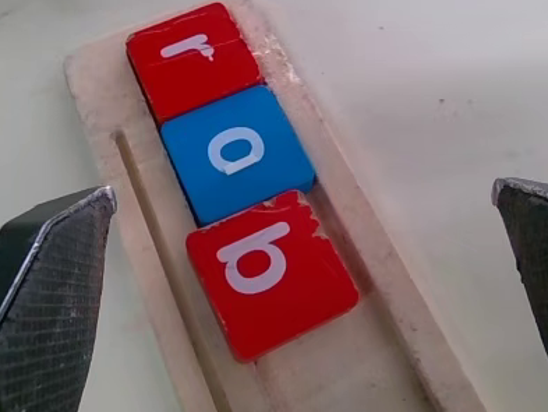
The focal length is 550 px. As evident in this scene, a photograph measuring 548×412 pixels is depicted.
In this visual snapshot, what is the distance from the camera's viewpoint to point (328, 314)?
0.398 ft

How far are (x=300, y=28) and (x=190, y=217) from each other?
6.9cm

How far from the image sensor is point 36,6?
163mm

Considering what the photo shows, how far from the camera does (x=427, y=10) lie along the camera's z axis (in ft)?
0.546

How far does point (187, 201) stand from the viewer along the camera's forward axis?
5.35 inches

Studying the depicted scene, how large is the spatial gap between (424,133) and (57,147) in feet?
0.330

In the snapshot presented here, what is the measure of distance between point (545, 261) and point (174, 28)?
109mm

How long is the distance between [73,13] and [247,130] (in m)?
0.072

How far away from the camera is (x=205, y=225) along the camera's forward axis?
0.131 m

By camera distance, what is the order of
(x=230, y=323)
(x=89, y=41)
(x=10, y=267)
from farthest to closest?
(x=89, y=41) → (x=230, y=323) → (x=10, y=267)

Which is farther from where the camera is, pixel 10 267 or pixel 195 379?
pixel 195 379

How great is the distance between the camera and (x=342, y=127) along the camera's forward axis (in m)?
0.152

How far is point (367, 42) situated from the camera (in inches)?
6.39

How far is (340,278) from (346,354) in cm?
1.8

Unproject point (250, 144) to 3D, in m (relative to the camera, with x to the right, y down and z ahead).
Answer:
(-0.006, -0.015, 0.137)

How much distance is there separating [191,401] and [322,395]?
2.9 cm

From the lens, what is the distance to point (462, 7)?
0.548ft

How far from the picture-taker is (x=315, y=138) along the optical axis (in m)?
0.148

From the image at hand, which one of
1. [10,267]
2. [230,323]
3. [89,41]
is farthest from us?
[89,41]

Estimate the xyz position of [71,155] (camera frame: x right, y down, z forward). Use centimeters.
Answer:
(-5.5, -1.4, 14.6)

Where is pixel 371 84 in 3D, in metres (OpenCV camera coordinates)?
(0.028, -0.035, 0.157)

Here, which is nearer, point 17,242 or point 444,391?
point 17,242

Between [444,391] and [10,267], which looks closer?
[10,267]
